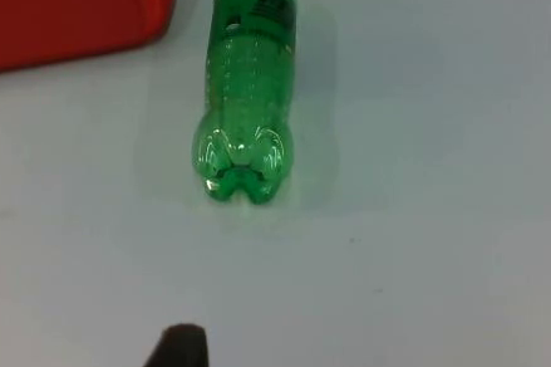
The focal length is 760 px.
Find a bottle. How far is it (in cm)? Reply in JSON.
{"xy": [244, 138], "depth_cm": 45.4}
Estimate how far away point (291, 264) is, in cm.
45.5
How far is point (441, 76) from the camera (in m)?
0.549
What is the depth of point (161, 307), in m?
0.442
